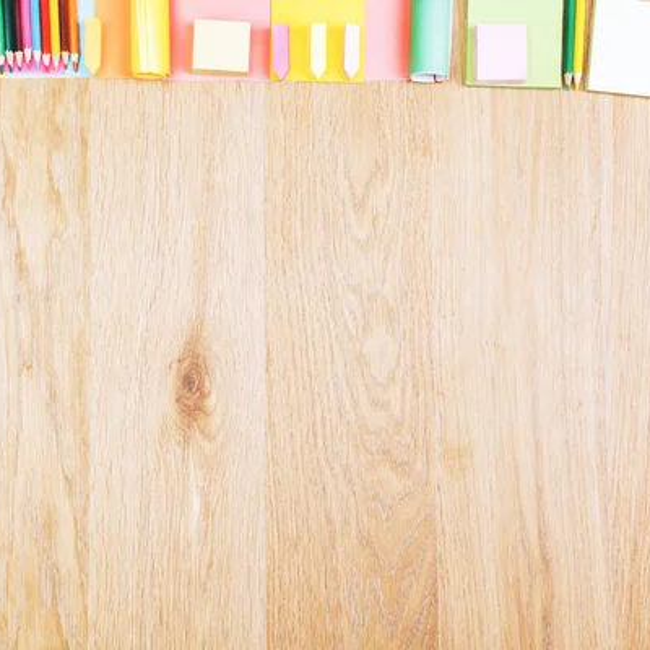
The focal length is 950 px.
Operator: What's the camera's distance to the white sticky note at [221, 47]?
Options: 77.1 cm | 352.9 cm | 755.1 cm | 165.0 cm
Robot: 77.1 cm
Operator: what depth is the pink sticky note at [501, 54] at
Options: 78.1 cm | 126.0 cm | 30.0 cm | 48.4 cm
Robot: 78.1 cm
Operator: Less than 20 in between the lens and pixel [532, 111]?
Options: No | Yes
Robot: No
